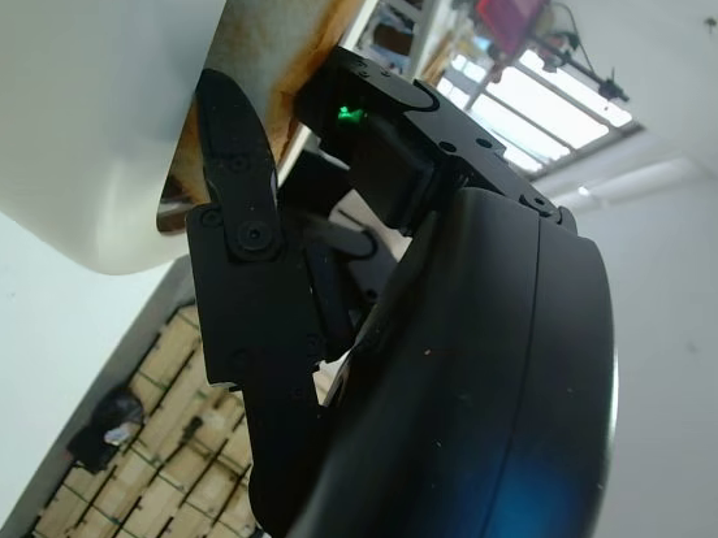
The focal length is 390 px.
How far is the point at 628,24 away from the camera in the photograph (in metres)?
2.58

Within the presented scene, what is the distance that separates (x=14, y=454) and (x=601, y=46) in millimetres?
3577

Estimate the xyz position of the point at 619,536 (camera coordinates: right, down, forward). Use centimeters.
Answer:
(134.1, 137.6, 202.8)

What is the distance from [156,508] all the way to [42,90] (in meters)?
2.59

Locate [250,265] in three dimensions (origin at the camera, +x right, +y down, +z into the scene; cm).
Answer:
(-2.2, -0.1, 7.7)

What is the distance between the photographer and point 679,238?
9.845 feet

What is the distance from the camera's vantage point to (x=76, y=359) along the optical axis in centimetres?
47.3

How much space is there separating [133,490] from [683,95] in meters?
4.25

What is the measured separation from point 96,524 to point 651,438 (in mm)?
3085

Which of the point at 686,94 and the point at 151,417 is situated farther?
the point at 686,94

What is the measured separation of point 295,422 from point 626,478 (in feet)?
9.28

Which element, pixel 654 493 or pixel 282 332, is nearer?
pixel 282 332

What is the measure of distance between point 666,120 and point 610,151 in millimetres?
399

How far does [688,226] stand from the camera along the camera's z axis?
9.784 feet

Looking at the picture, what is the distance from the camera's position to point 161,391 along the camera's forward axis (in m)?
2.19

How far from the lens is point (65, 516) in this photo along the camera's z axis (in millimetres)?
1946

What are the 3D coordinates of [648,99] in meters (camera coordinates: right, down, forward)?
(2.066, -1.213, 2.907)

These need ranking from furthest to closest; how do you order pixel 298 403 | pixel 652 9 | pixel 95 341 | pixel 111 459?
1. pixel 652 9
2. pixel 111 459
3. pixel 95 341
4. pixel 298 403

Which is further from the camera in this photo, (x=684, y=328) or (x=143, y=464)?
(x=684, y=328)

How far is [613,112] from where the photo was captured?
3.05 meters

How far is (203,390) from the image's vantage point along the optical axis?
7.325ft

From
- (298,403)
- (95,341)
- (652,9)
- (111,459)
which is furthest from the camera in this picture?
(652,9)

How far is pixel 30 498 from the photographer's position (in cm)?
180.3
